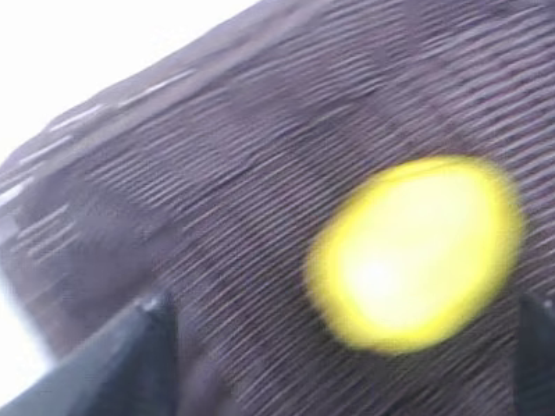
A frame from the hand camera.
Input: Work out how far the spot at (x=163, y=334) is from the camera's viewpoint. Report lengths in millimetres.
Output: 113
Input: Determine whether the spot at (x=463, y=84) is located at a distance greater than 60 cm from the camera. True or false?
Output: False.
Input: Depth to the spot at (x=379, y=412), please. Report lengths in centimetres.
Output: 30.4
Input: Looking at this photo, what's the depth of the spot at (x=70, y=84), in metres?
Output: 0.331
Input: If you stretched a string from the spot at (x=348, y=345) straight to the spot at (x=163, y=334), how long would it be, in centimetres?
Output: 20.3
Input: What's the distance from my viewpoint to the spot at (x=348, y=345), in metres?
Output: 0.306
